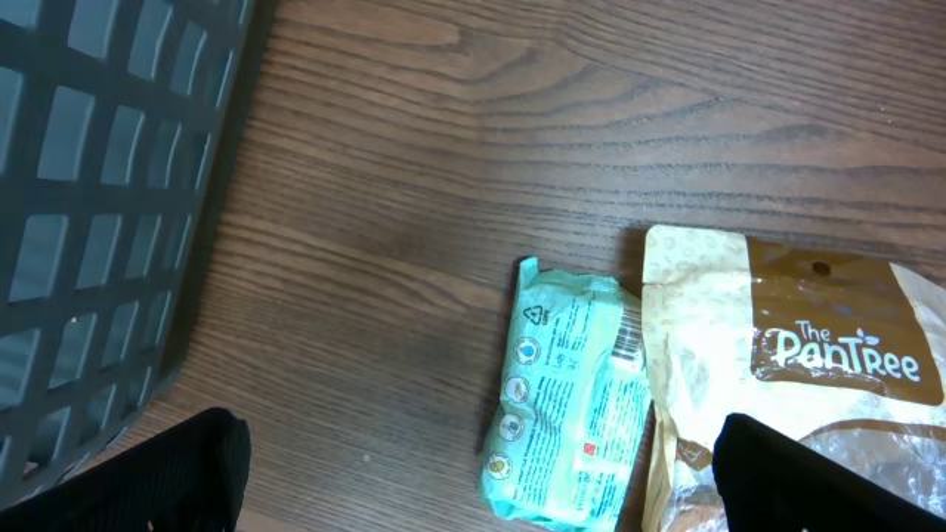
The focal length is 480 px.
the teal packet at pixel (566, 430) distance (gripper tips):
15 centimetres
the label at pixel (838, 331) forward offset from the gripper tips along the gripper's pointing direction:
9 centimetres
the label at pixel (838, 331) left-right relation to gripper:
Right
